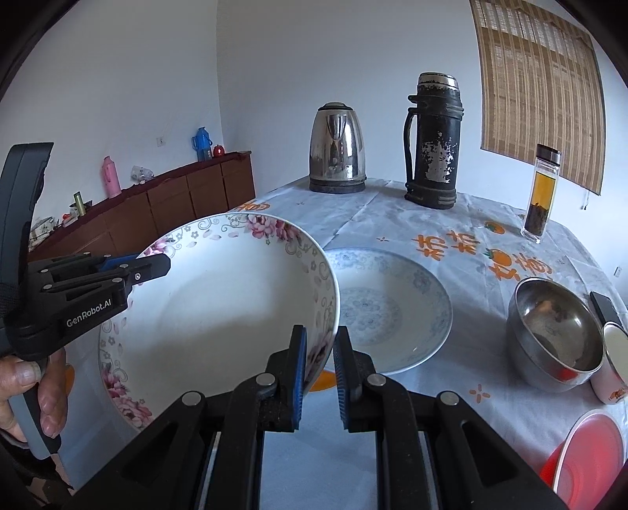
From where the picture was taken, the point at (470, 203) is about 0.548 meters away.
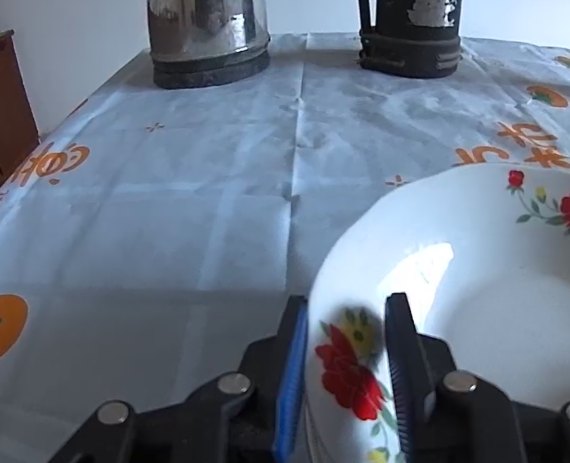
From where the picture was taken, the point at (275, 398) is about 0.078 meters away.
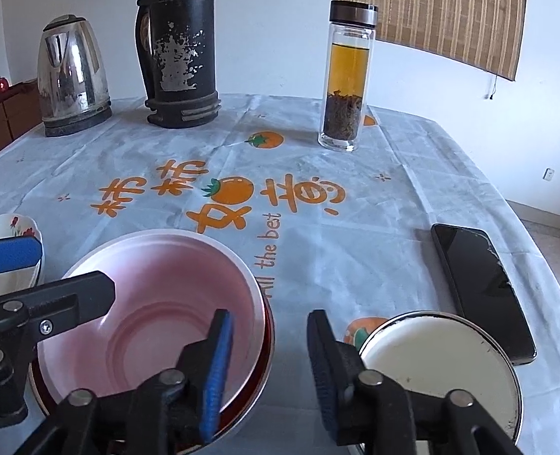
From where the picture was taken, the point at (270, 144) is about 0.432 meters away.
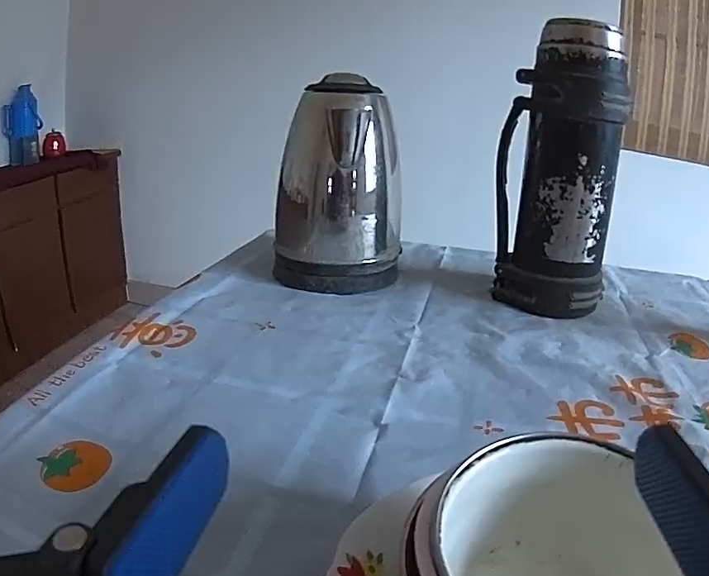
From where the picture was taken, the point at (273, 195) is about 2.021 meters away.
